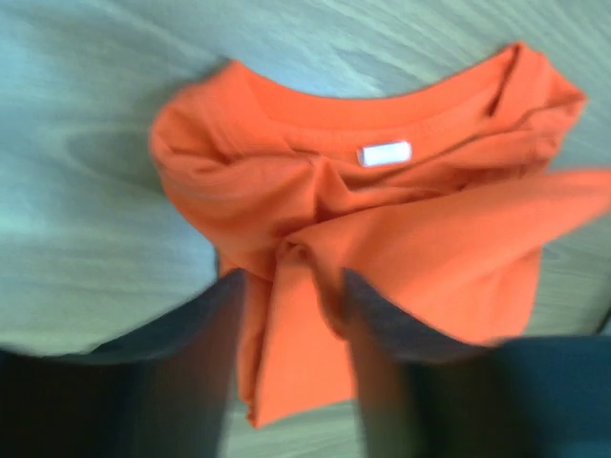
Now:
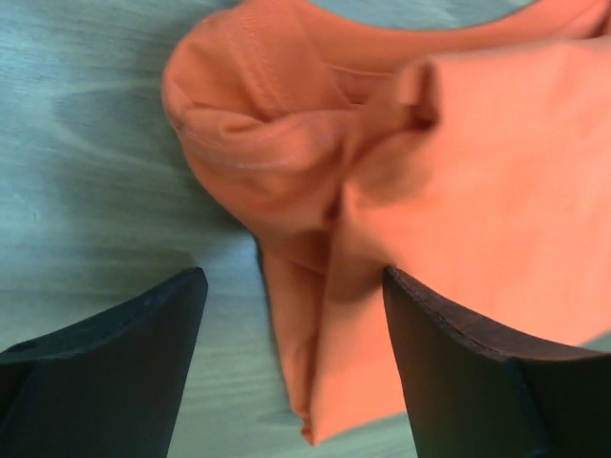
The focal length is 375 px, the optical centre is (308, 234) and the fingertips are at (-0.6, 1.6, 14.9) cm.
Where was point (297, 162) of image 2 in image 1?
[249, 195]
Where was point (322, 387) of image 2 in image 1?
[265, 377]
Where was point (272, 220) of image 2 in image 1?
[230, 237]
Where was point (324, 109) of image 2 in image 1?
[270, 155]
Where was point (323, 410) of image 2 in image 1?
[265, 397]
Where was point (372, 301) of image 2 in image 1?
[305, 305]
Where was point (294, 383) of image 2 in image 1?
[243, 373]
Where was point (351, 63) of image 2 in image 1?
[294, 121]
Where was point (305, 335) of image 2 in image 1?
[253, 332]
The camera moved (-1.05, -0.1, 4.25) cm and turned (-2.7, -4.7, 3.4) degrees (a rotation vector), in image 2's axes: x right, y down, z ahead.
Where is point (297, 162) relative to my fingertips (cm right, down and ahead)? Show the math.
In image 1: (249, 195)
Lens distortion: small
Corrected for the turn = (249, 195) rotated by (2.7, 4.7, -3.4) degrees = (277, 180)
Parallax in x = 277 − 297 = -20 px
Pixels from centre = 277 − 308 = -31 px
Depth = (focal length × move right − pixels from centre × move ahead) ÷ parallax = (375 × (-1.05) − (-31) × 4.25) ÷ (-20) = (-393.75 − (-131.75)) ÷ (-20) = -262 ÷ (-20) = 13.1 cm
Right of the camera = (x − centre x) × depth ÷ focal length = (297 − 308) × 13.1 ÷ 375 = -0.4 cm
Down from the camera = (y − centre y) × depth ÷ focal length = (162 − 234) × 13.1 ÷ 375 = -2.5 cm
From the fingertips = (right, down, depth) − fingertips = (-0.4, -2.5, 13.1) − (-0.6, 1.6, 14.9) = (0.2, -4.1, -1.8) cm
Between the fingers? no
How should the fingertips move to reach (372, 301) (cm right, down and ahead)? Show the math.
In image 1: (305, 305)
Lens distortion: small
Corrected for the turn = (305, 305) rotated by (2.7, 4.7, -3.4) degrees = (339, 286)
Parallax in x = 339 − 372 = -33 px
Pixels from centre = 339 − 308 = 31 px
Depth = (focal length × move right − pixels from centre × move ahead) ÷ parallax = (375 × (-1.05) − 31 × 4.25) ÷ (-33) = (-393.75 − 131.75) ÷ (-33) = -525.5 ÷ (-33) = 15.9 cm
Right of the camera = (x − centre x) × depth ÷ focal length = (372 − 308) × 15.9 ÷ 375 = 2.7 cm
Down from the camera = (y − centre y) × depth ÷ focal length = (301 − 234) × 15.9 ÷ 375 = 2.8 cm
From the fingertips = (right, down, depth) − fingertips = (2.7, 2.8, 15.9) − (-0.6, 1.6, 14.9) = (3.3, 1.2, 1.0) cm
Between the fingers? maybe
